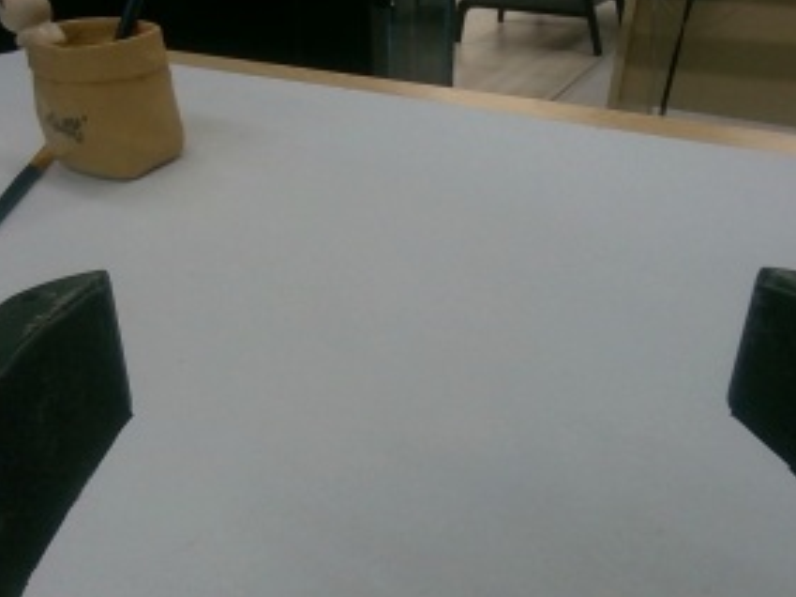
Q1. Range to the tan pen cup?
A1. Estimated at 0.338 meters.

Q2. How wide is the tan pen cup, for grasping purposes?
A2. Looks like 0.078 meters.

